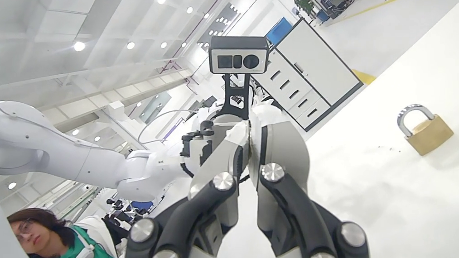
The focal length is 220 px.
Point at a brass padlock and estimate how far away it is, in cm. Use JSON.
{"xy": [433, 131], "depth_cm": 25.7}
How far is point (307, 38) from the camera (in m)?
1.84
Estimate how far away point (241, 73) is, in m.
0.27
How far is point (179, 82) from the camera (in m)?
5.97
